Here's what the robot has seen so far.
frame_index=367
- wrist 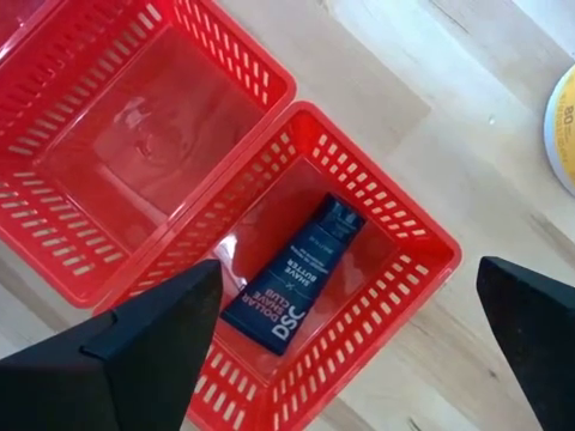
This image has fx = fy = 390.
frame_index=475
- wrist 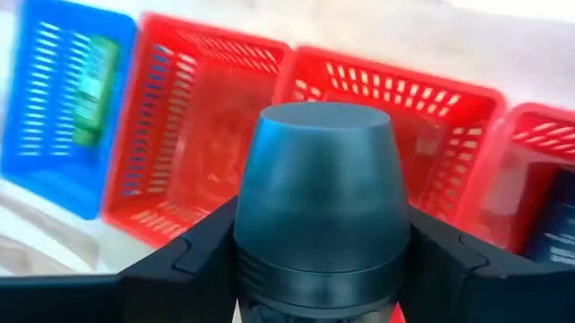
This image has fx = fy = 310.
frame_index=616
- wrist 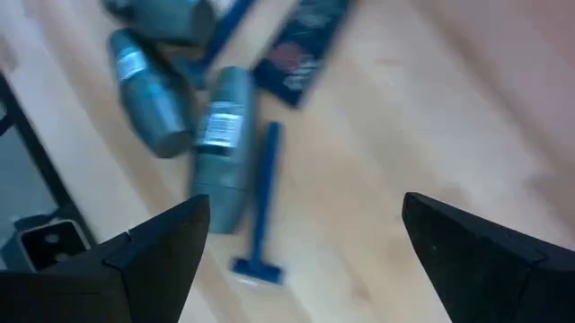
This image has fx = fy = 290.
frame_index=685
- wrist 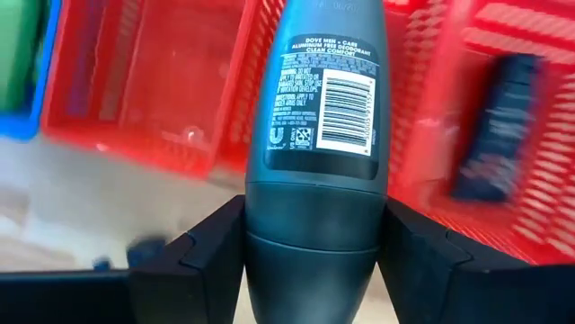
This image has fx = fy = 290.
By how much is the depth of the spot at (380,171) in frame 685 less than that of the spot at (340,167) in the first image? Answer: 0.132 meters
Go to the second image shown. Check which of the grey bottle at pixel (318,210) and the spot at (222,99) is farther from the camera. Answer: the spot at (222,99)
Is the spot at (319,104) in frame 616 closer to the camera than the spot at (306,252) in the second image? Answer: no
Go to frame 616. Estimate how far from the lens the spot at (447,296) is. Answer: around 0.085 meters
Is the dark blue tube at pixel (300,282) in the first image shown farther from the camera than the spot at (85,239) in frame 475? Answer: no
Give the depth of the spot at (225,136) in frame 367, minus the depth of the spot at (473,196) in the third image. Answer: 0.070 meters
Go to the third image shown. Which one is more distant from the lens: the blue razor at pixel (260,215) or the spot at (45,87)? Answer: the spot at (45,87)
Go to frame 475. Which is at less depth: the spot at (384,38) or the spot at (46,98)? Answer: the spot at (384,38)
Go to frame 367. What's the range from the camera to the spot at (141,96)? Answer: around 0.249 meters
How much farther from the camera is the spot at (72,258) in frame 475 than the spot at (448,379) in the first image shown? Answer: 0.075 meters
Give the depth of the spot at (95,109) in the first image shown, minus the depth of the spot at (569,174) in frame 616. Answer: 0.087 meters
